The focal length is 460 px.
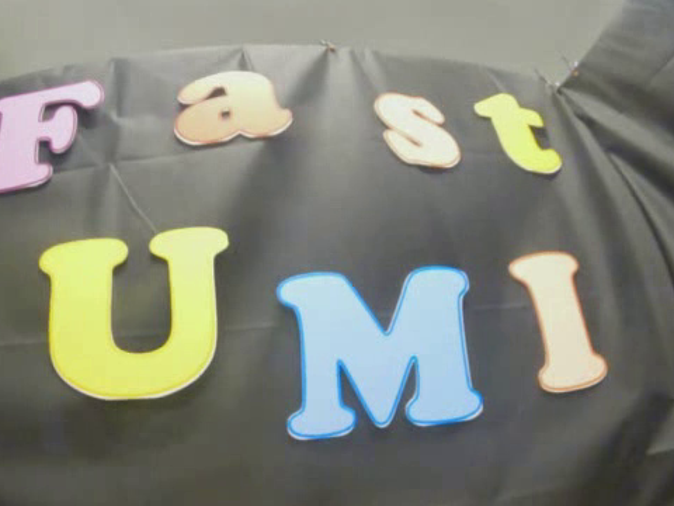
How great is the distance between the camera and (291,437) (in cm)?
65.7

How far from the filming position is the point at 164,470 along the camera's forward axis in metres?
0.587

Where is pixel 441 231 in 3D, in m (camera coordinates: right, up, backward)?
(0.214, 0.056, -0.895)

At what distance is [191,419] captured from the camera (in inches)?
24.86

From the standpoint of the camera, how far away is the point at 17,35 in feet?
5.797

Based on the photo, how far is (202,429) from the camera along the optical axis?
63.0 cm

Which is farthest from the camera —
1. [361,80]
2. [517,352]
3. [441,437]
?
[361,80]

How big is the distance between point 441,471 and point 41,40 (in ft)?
9.007

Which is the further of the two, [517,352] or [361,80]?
[361,80]

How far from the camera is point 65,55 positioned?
2.019 m

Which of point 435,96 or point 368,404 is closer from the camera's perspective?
point 368,404

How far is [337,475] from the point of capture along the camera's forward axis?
0.648 m

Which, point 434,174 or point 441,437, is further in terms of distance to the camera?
point 434,174

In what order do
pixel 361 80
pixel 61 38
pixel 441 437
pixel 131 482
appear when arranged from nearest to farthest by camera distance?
pixel 131 482 < pixel 441 437 < pixel 361 80 < pixel 61 38

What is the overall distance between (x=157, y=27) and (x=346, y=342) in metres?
2.205

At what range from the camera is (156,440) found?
23.74 inches

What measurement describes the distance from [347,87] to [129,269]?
0.741m

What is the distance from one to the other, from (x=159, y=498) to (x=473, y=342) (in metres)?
0.632

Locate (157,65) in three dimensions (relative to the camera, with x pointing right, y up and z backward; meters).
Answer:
(-0.406, 0.587, -1.034)

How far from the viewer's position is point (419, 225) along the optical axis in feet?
2.918

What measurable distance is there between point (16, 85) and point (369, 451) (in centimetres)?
131.9

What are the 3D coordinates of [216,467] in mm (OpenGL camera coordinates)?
(-173, -380, -610)

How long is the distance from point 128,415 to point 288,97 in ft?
2.812
